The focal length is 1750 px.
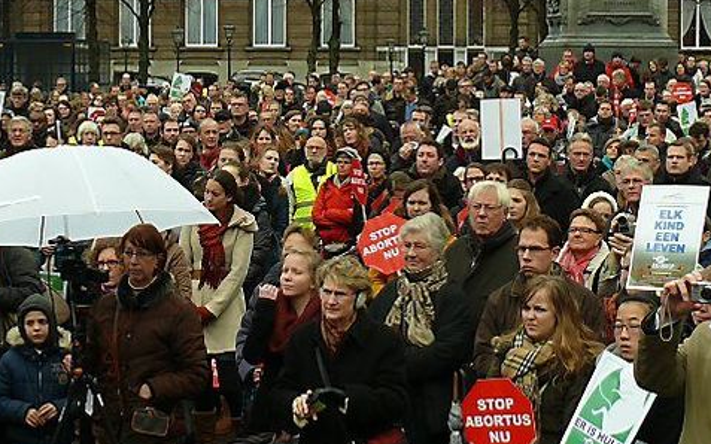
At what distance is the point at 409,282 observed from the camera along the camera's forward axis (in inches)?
345

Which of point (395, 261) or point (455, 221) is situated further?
point (455, 221)

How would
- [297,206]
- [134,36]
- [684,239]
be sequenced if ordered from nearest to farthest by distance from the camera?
[684,239]
[297,206]
[134,36]

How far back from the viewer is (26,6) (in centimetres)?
7485

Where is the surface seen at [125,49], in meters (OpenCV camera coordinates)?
(-9.86, -7.41, 74.86)

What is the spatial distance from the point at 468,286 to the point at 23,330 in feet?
7.97

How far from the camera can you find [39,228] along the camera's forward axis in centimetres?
889

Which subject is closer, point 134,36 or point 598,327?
point 598,327

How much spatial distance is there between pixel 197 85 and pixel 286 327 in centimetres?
2556

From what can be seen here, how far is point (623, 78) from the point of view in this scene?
2531 cm

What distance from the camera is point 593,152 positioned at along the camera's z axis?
1634 cm

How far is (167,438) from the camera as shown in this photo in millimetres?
8437

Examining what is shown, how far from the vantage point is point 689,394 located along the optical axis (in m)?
6.35

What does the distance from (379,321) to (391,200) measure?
387cm

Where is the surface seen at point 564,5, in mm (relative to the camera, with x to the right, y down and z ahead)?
(3453, -3603, 29467)

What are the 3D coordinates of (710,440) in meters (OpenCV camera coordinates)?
(1.24, 0.76, 6.23)

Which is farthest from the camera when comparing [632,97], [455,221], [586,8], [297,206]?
[586,8]

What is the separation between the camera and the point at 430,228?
8.72 m

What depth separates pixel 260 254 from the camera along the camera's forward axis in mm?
12507

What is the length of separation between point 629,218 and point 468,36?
211 ft

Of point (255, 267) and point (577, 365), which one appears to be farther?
point (255, 267)

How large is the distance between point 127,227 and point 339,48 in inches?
2310

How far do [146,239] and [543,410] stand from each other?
2.03 m
